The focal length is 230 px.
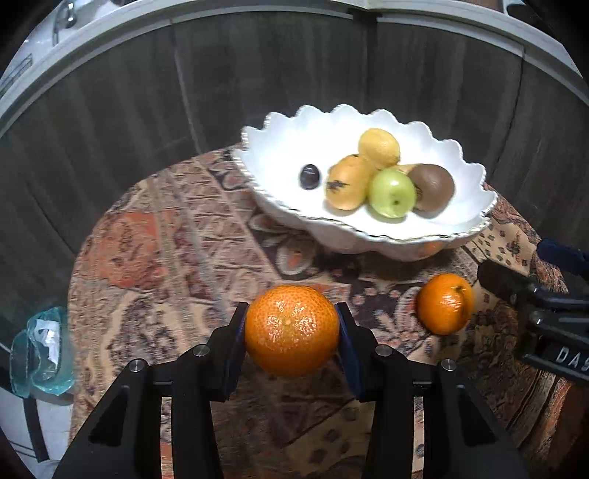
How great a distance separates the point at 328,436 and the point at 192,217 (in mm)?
244

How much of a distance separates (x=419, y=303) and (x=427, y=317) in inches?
0.60

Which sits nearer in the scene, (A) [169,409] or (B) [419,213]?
(A) [169,409]

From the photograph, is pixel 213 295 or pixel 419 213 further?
pixel 419 213

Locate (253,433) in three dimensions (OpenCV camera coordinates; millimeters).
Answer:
(-25, 116, 107)

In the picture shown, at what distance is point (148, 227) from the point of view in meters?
0.232

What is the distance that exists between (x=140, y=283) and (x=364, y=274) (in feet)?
0.679

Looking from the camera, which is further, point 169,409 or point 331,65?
point 331,65

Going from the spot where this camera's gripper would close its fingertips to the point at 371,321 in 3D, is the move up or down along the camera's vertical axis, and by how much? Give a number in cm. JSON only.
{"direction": "down", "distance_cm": 1.9}

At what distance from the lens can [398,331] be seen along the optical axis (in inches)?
5.88

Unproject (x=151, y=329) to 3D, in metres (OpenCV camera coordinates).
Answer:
(-0.116, 0.065, 0.152)

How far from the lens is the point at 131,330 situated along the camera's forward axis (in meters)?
0.149

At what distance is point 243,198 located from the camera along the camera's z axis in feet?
0.838

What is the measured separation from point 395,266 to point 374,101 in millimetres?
503

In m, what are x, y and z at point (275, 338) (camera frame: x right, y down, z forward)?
(-0.007, 0.036, 0.087)

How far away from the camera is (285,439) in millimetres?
105

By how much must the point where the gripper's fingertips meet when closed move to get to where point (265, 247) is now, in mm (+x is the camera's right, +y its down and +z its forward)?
(-24, -37, 77)

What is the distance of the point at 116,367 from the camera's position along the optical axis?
0.412 ft

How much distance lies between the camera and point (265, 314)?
94 millimetres

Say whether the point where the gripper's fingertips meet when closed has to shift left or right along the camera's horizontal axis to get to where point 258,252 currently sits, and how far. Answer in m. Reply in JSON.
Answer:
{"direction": "left", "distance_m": 0.030}

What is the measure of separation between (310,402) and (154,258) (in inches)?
7.62

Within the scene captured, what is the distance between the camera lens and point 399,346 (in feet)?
0.464

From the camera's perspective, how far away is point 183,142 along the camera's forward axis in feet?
1.250

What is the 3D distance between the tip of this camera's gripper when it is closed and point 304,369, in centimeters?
4.8

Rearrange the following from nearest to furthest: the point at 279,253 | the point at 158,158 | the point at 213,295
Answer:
the point at 213,295
the point at 279,253
the point at 158,158

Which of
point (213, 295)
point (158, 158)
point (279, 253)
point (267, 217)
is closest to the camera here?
point (213, 295)

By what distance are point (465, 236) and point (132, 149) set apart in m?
0.513
